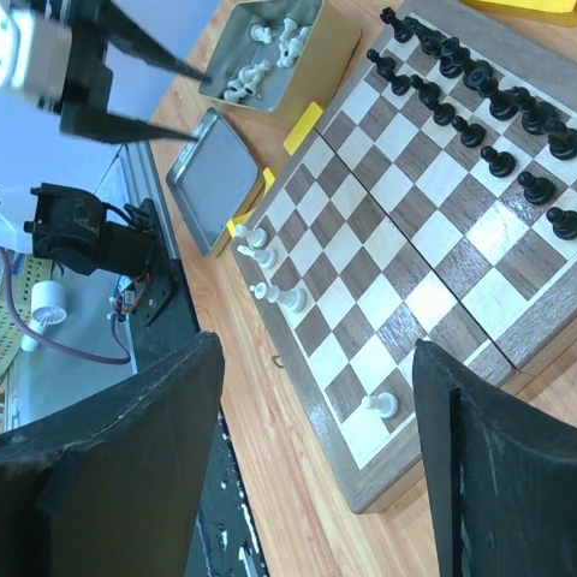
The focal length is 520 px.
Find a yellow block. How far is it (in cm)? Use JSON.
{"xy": [308, 120], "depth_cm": 47.3}
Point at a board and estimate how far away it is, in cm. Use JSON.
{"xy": [523, 285], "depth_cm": 28.5}
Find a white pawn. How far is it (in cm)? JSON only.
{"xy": [381, 403], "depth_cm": 31.9}
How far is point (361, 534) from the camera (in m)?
0.35
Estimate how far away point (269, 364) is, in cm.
46.3
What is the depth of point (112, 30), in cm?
35.8
